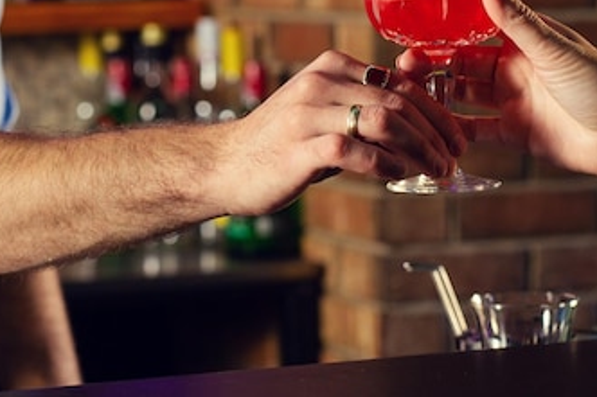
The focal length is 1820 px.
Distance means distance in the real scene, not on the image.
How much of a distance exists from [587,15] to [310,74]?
1.64 metres

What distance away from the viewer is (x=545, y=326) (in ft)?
5.22

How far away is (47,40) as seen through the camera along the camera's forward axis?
3391 mm

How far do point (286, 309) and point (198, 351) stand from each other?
25cm

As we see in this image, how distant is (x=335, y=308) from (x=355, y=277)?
0.33ft

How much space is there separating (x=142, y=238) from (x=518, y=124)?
344 mm

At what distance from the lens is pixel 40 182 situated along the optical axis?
1.53m

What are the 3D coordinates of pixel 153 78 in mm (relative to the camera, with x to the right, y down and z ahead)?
(-263, -219, 3311)

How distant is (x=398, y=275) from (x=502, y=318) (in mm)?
1300

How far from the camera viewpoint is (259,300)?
122 inches

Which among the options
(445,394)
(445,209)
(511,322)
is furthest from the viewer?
(445,209)

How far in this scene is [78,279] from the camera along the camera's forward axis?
2.87m

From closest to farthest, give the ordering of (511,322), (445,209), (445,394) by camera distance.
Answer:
(445,394) < (511,322) < (445,209)

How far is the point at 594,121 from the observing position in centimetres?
146

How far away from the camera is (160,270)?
2949mm

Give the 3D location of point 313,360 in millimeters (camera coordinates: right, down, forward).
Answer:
(26, 271, 3073)

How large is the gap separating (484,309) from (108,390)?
0.37 meters

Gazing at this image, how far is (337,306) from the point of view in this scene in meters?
3.01

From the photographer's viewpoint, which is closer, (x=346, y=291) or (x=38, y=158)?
(x=38, y=158)

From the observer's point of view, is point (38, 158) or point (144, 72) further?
point (144, 72)

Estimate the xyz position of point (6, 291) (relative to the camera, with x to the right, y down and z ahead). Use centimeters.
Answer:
(-34, 11, 213)

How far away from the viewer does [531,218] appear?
2.95 meters
